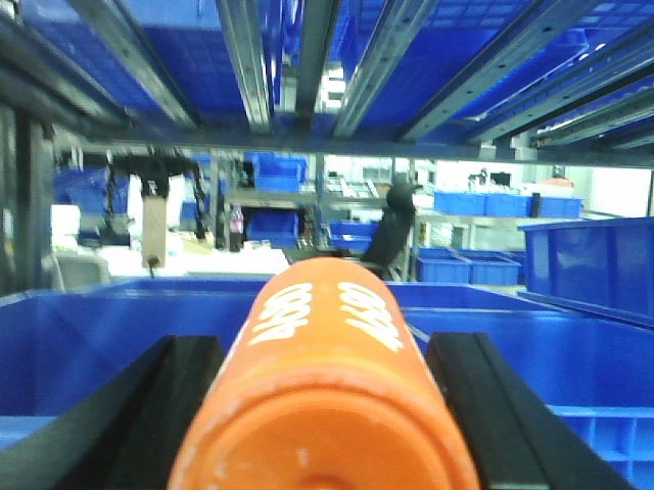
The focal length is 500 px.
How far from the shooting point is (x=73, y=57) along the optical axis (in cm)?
75.9

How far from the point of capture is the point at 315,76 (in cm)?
77.1

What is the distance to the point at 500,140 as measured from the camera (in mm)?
1020

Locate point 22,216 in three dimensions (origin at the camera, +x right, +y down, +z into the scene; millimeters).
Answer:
(-507, -9, 881)

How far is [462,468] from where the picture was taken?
7.5 centimetres

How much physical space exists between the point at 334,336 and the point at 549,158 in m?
1.074

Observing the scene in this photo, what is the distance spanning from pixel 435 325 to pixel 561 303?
0.399 meters

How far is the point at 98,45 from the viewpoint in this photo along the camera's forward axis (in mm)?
711

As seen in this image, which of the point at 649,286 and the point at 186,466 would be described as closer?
the point at 186,466

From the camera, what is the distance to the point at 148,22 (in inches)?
24.63

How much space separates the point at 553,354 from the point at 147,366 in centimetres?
72.0

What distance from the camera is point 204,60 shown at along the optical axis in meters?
0.742

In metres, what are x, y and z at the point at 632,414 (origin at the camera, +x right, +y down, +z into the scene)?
(0.181, 0.110, 0.287)

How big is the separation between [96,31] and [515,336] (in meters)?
0.650

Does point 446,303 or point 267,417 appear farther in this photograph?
point 446,303

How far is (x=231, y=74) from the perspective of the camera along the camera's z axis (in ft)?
2.621

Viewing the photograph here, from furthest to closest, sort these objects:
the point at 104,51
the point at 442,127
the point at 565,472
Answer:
the point at 442,127 > the point at 104,51 > the point at 565,472

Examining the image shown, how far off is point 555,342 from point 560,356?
20 mm

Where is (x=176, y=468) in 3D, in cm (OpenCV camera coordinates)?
(-2.1, 3.7, 7.7)

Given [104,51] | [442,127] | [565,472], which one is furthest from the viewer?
[442,127]

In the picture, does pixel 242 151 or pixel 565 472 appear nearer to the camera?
pixel 565 472

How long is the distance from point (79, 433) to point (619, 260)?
0.946m

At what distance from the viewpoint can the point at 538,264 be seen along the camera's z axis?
1059mm
